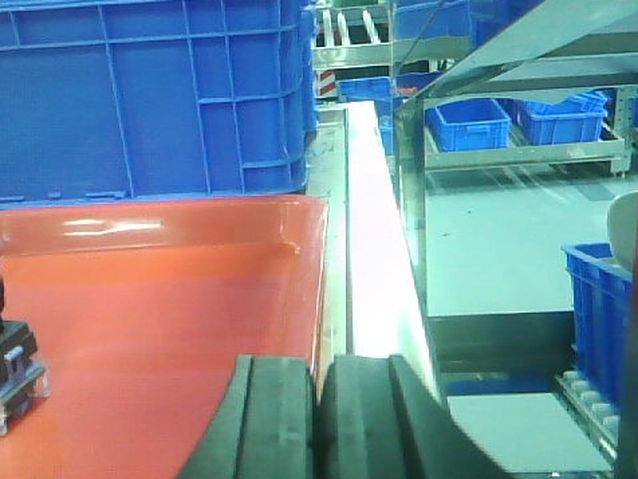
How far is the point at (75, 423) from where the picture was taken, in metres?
0.275 m
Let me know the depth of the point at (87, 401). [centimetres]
29.0 cm
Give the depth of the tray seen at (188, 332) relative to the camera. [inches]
13.6 in
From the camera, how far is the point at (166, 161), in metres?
0.546 m
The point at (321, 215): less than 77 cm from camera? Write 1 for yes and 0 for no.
1
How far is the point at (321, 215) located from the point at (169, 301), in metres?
0.105 m
